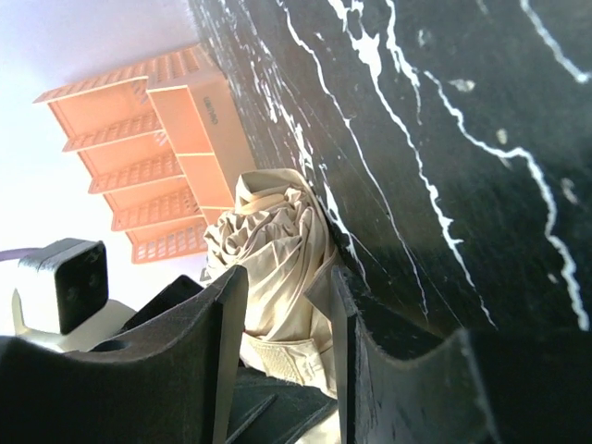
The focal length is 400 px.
So how far away from us is the spot at pixel 79,43 in this picture in centimeters? Answer in JSON.
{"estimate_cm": 62.7}
I want to know how far the spot at pixel 330,158 is from the spot at pixel 79,43. Report lengths in centimeters. Answer in JSON.
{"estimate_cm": 65.3}
What's the depth of the spot at pixel 21,144 in this frame in centimeters? Answer in JSON.
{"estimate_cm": 73.8}
is the spot at pixel 366,425 nearer to camera compared to the spot at pixel 155,85
Answer in JSON.
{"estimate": true}
For my depth test, please say which of the spot at pixel 330,158 and the spot at pixel 52,188 is the farther object. Answer in JSON.
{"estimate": "spot at pixel 52,188"}
How far away does the spot at pixel 410,103 sit from the point where this was shot in centimeters? Answer in JSON.
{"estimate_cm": 6.9}
I need the actual distance from the spot at pixel 52,188 to the spot at pixel 155,85, not the on-screen one. Report lengths in centimeters. Answer in JSON.
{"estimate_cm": 51.5}
